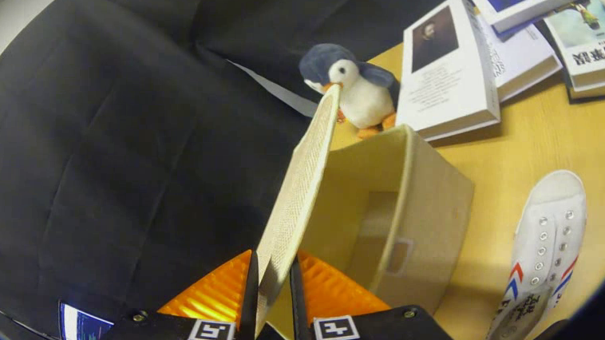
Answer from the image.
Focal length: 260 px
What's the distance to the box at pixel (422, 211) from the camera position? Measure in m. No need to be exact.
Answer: Approximately 0.20 m
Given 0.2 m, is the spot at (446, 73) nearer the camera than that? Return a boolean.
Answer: False
